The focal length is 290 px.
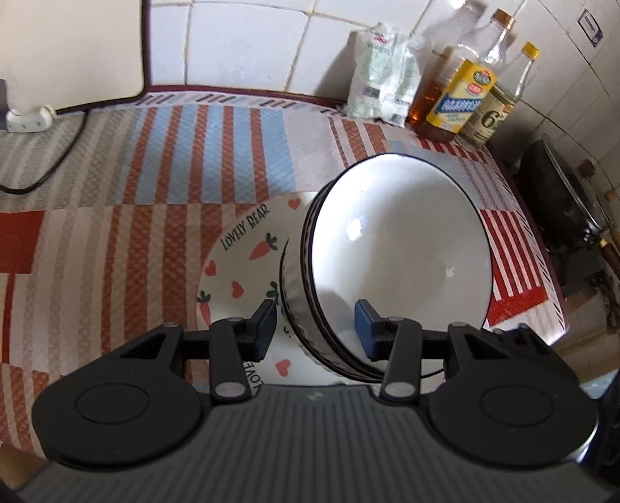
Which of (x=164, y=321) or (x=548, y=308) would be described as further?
(x=548, y=308)

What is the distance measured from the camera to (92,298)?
0.613ft

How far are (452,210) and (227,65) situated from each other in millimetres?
345

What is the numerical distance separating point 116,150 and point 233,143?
13.8 cm

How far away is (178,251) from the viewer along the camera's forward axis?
232 millimetres

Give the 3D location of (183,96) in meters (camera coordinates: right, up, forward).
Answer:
(-0.172, 0.189, 0.323)

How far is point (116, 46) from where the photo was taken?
218 mm

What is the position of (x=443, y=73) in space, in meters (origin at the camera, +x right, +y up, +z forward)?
(0.206, 0.262, 0.368)

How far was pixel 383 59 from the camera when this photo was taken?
33.6 cm

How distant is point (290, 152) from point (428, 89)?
27.2 cm

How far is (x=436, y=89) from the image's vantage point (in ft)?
1.263

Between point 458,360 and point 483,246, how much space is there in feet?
0.354

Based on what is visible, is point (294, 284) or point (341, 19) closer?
point (294, 284)

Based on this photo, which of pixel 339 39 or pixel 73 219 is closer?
pixel 73 219

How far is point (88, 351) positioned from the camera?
167mm

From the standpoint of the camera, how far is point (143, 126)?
283 millimetres

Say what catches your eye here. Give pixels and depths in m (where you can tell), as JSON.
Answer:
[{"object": "black wok", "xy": [562, 201]}, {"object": "white bag", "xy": [380, 77], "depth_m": 0.349}]

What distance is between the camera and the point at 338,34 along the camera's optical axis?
1.046 feet
